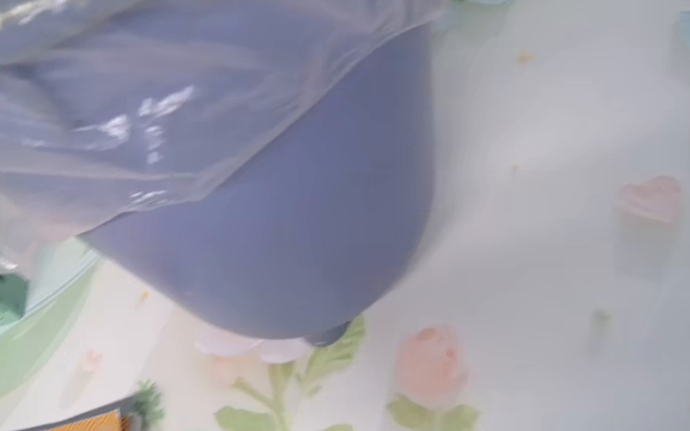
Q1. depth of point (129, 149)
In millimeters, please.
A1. 144 millimeters

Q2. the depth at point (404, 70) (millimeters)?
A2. 211 millimeters

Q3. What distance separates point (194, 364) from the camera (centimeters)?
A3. 36.4 centimeters

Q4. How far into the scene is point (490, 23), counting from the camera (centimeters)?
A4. 46.8 centimeters

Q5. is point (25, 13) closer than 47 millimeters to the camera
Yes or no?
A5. No

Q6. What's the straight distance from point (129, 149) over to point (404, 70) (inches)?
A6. 4.5 inches

